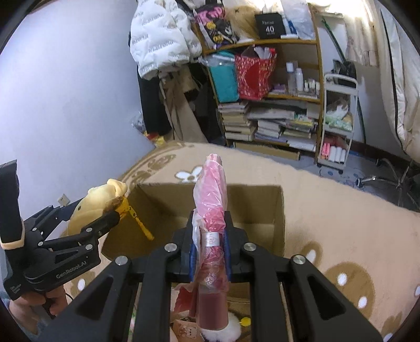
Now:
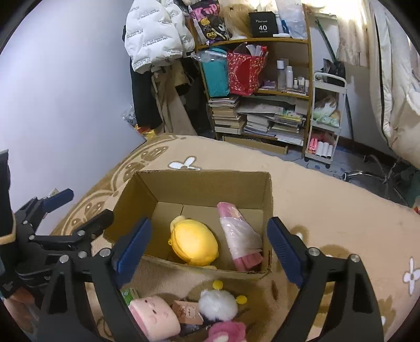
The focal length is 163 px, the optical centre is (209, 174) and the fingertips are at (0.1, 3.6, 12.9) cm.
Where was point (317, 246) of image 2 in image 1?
[331, 263]
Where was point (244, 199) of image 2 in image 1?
[254, 214]
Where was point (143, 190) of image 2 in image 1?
[146, 203]
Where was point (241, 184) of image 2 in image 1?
[251, 198]
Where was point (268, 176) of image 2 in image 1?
[280, 192]
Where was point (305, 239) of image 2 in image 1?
[319, 257]
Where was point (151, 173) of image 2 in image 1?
[152, 186]
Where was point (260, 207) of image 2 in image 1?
[271, 221]
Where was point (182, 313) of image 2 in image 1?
[183, 332]
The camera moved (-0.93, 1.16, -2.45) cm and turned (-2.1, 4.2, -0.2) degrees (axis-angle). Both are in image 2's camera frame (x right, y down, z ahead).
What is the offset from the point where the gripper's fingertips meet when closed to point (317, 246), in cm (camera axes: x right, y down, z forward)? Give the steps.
In image 1: (331, 263)
Lens distortion: too large to triangulate
Depth by eye ≈ 22.4 cm
Right of the camera ≈ 19.6 cm
Down from the camera ≈ 13.0 cm
Offset = (right, down, depth) - fingertips = (19.6, 13.0, 22.4) - (0.1, 3.6, 12.9) = (19.5, 9.4, 9.5) cm
Between the fingers? no
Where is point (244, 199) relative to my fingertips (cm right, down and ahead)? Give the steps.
In image 1: (254, 214)
Lens distortion: small
Corrected for the turn = (254, 214) rotated by (2.1, -4.2, 0.2) degrees = (241, 207)
Shift in y = 207 - 199 = 8 px, too small to triangulate
Depth by eye ≈ 28.7 cm
Right of the camera ≈ 6.4 cm
Down from the camera ≈ 4.5 cm
Offset = (right, down, depth) - fingertips = (6.4, 4.5, 28.7) - (0.1, 3.6, 12.9) = (6.3, 0.9, 15.8) cm
Between the fingers? no
